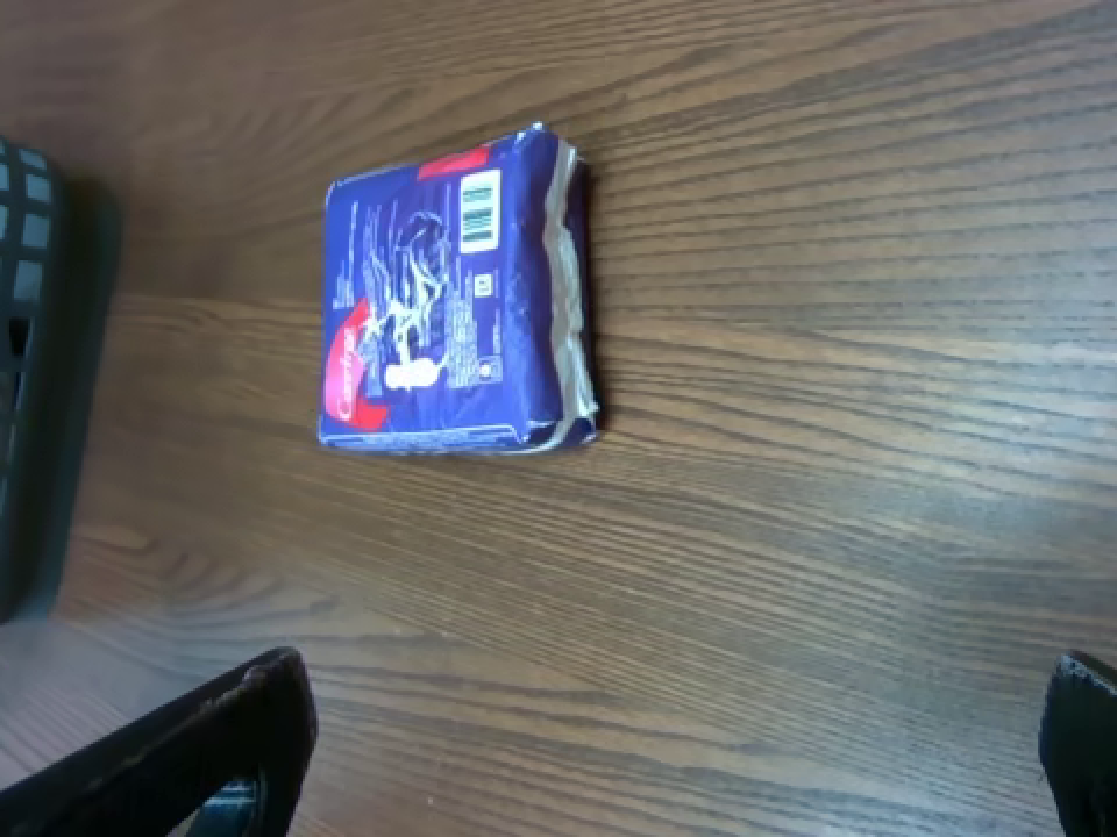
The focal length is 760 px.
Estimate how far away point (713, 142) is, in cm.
32.1
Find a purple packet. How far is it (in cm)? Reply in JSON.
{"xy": [454, 233], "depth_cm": 30.7}
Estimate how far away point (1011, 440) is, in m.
0.26
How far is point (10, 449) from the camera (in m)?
0.50
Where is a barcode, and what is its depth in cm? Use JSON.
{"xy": [480, 184], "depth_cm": 30.4}
